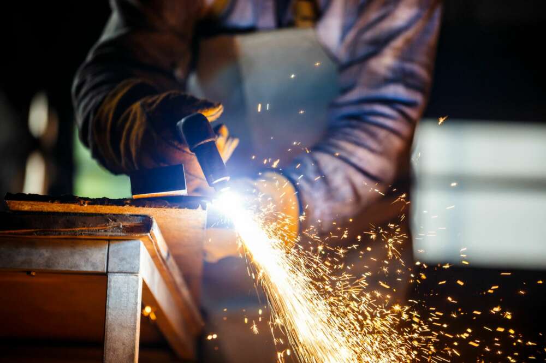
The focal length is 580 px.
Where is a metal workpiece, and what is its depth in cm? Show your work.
Position in the image: (158, 182)
Edge pixels: (131, 184), (185, 179)
Span in pixels = √((185 - 131)² + (184 - 179)²) = 54 px
Physical span ≈ 8.1 cm
Distance = focal length × physical span / span in pixels = 580 × 8.1 / 54 = 87.0 cm
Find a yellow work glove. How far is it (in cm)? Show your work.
Position in the image: (151, 131)
Edge pixels: (92, 123), (237, 142)
Span in pixels = √((237 - 92)² + (142 - 123)²) = 146 px
Physical span ≈ 24.6 cm
Distance = focal length × physical span / span in pixels = 580 × 24.6 / 146 = 97.7 cm
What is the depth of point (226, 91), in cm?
133.0
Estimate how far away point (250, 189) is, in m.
1.061
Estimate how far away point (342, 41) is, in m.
1.319
